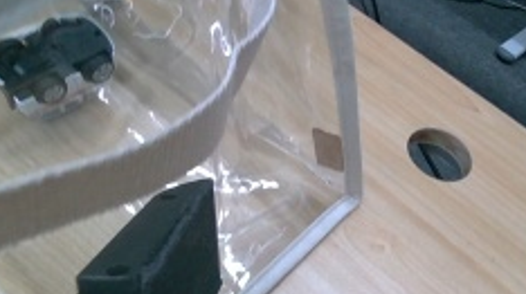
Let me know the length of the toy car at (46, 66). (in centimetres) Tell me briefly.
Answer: My estimate is 6.4 centimeters.
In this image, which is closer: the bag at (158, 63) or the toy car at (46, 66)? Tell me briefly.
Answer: The closer one is the toy car.
